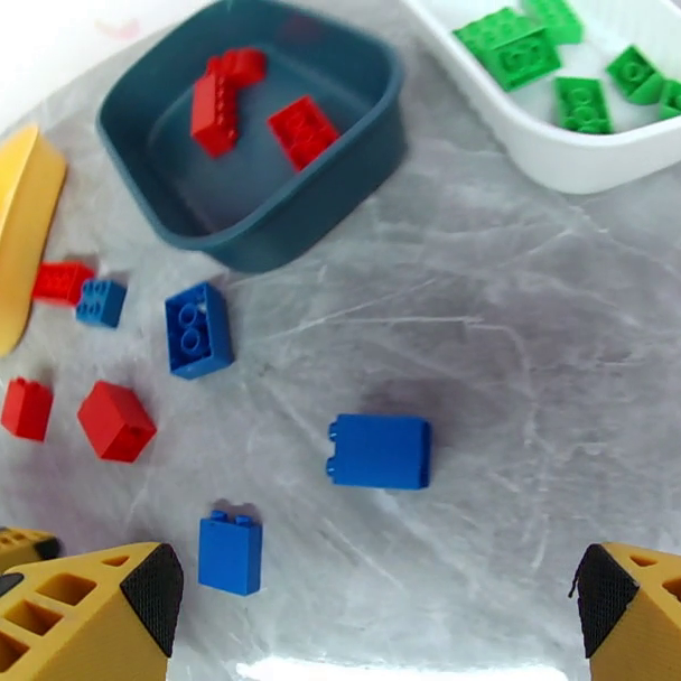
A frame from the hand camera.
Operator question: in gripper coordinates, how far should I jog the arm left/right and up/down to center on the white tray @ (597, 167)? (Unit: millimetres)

The in-plane displacement from the gripper axis to the white tray @ (597, 167) amounts to 106 millimetres to the right and 69 millimetres up.

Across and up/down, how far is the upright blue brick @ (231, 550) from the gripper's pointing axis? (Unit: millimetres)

Aligning the claw with the upright blue brick @ (231, 550) in the gripper's own frame takes 76 millimetres to the left and 111 millimetres down.

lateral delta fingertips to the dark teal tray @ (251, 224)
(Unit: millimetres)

Estimate: 58 millimetres to the left.

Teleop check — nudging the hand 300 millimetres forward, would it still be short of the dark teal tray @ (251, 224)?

No.

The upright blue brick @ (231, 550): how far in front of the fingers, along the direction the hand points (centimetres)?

The upright blue brick @ (231, 550) is 8.9 centimetres ahead.

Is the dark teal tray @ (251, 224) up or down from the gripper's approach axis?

In the gripper's own frame, the vertical direction toward the dark teal tray @ (251, 224) is up.

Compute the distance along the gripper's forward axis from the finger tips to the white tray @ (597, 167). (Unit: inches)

Roughly 6.3 inches.

